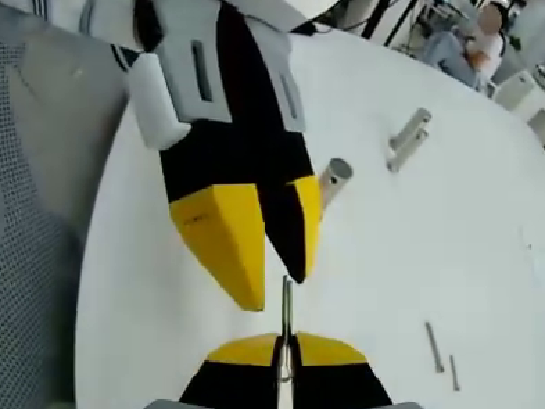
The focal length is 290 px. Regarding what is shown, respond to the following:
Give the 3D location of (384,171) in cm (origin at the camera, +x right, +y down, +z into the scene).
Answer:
(12.6, -3.7, 31.1)

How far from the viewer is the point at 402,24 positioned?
1.629m

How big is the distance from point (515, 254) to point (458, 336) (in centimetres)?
20.6

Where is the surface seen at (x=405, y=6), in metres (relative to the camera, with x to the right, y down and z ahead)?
(0.872, -1.318, 1.471)

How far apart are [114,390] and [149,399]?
2.3cm

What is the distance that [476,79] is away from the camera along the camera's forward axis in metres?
1.609

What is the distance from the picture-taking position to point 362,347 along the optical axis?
0.653 feet

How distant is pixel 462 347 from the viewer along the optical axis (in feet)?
0.717

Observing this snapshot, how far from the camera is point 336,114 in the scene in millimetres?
341

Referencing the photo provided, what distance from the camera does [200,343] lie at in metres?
0.173

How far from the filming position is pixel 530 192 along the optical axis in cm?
44.5

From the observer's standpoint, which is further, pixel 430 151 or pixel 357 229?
pixel 430 151

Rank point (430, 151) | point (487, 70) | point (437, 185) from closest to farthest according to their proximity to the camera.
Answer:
point (437, 185), point (430, 151), point (487, 70)

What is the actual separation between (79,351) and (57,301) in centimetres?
4.6

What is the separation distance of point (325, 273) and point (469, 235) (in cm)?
21.7

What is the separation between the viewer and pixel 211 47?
0.093 m

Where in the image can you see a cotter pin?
(286, 308)

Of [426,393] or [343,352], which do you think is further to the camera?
[426,393]
